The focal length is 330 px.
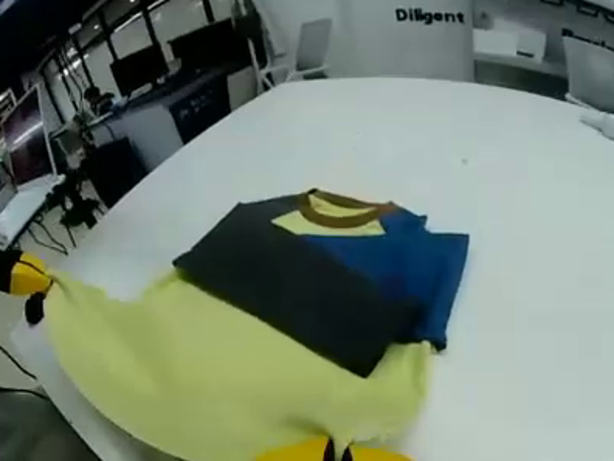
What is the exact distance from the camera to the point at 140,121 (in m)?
2.127

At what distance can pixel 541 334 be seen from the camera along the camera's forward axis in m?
0.243

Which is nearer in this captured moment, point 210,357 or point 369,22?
point 210,357

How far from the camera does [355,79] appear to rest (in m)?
1.028

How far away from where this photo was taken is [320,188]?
0.507 m

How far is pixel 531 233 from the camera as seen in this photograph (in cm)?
34.7

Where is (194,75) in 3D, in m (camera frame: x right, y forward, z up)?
(-0.888, 2.304, 1.270)

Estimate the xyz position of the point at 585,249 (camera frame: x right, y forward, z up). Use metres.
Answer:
(0.352, 0.307, -0.004)

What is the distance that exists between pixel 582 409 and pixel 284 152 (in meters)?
0.625

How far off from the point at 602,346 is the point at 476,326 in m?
0.146

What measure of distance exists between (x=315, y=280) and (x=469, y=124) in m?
0.516

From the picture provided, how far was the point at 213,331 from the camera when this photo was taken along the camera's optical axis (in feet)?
1.090

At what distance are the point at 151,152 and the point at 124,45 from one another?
3.014 metres

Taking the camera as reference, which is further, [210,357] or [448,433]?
[210,357]

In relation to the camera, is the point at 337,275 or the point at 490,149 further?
the point at 490,149

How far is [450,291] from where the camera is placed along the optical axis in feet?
0.956

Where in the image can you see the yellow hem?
(213,368)

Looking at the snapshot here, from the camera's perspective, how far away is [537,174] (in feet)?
1.458
